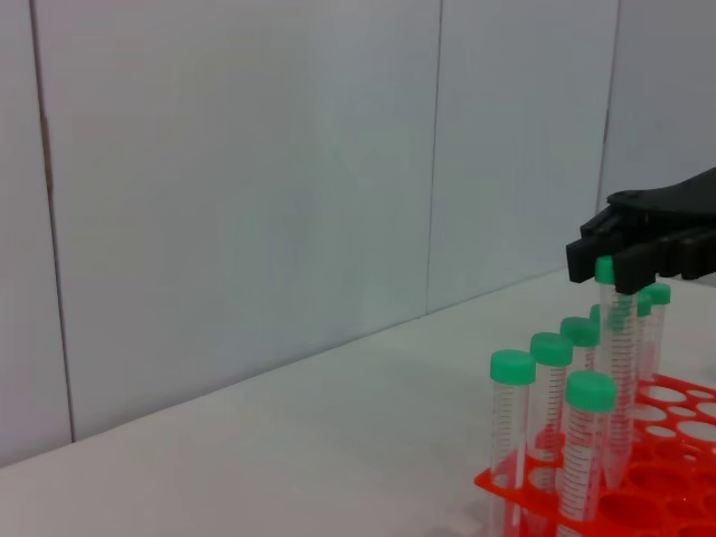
**Question:** Roughly how far is the rack at (671,449) from the spot at (472,133) in the actual scene?
[a] 0.313 meters
[b] 0.220 meters
[c] 0.446 meters
[d] 0.636 meters
**Answer:** [c] 0.446 meters

**Question:** distance from camera to the spot at (472,133)?
[a] 1.332 meters
[b] 0.745 meters
**Answer:** [b] 0.745 meters

**Question:** Is the separation between the rack at (671,449) and the camera under 0.48 meters?
[a] Yes
[b] No
**Answer:** [a] Yes

**Question:** Find the distance between the spot at (662,500) and the spot at (19,339).
[a] 0.188 meters
[b] 0.130 meters
[c] 0.392 meters
[d] 0.271 meters
**Answer:** [c] 0.392 meters

**Question:** Distance, the spot at (79,452) to the spot at (138,276)?
[a] 0.127 meters
[b] 0.072 meters
[c] 0.041 meters
**Answer:** [a] 0.127 meters

**Question:** How far is the spot at (19,339) from me, looking through this camera?
[a] 0.954 meters
[b] 0.453 meters
[c] 4.234 meters
[d] 2.010 meters
**Answer:** [b] 0.453 meters

